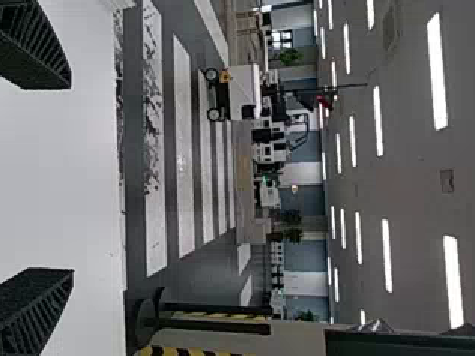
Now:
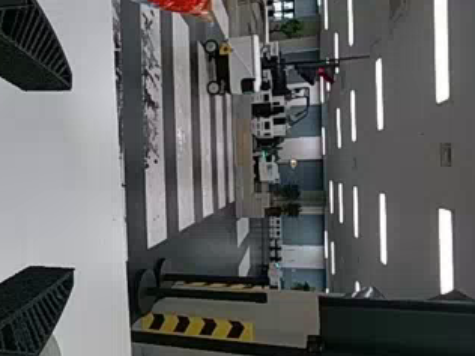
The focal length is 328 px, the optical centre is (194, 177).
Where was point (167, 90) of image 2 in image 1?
[168, 117]
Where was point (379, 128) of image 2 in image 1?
[379, 153]
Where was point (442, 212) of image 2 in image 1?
[447, 239]
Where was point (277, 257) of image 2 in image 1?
[279, 284]
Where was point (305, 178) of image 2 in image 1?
[306, 202]
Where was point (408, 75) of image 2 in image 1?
[405, 102]
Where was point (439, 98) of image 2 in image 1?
[438, 125]
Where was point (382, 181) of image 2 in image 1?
[385, 207]
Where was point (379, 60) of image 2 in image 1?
[377, 88]
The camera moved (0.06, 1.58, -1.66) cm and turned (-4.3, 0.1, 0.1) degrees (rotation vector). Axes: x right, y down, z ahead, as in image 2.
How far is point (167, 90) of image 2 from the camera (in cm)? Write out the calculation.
Match in image 1: (168, 117)
Lens distortion: small
With the camera's turn undone = (168, 117) rotated by (4.3, -0.1, -0.1) degrees = (167, 91)
Parallax in y = 91 - 90 = 1 px, too small to triangulate
Depth ~ 298.5 cm
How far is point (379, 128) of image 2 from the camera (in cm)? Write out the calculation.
Match in image 1: (379, 153)
Lens distortion: small
With the camera's turn undone = (379, 153) rotated by (4.3, -0.1, -0.1) degrees = (380, 128)
Parallax in x = 380 - 379 = 1 px, too small to triangulate
Depth ~ 579.2 cm
